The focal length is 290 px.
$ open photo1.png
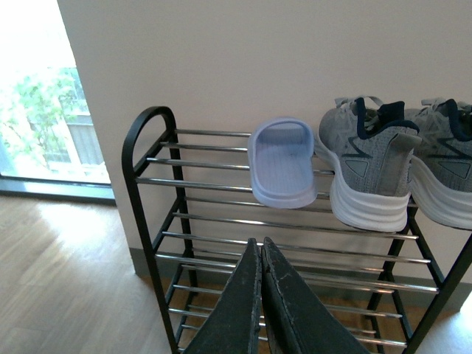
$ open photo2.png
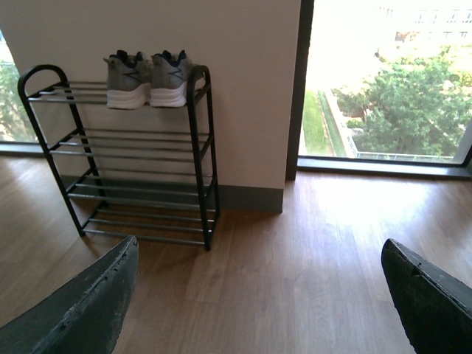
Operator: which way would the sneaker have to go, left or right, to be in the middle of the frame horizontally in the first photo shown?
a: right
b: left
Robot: b
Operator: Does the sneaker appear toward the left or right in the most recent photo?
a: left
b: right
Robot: a
